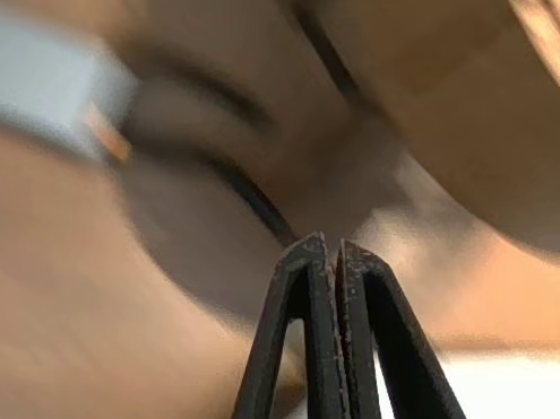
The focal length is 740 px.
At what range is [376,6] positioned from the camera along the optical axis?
0.387 metres

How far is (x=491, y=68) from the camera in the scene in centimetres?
33.5

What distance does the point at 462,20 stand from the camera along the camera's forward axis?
335mm

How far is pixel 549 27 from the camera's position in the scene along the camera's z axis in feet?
0.995

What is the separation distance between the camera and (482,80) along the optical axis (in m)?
0.344

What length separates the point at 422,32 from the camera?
36.5cm

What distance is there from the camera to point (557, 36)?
30.4cm

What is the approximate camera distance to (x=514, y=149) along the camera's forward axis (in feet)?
1.167
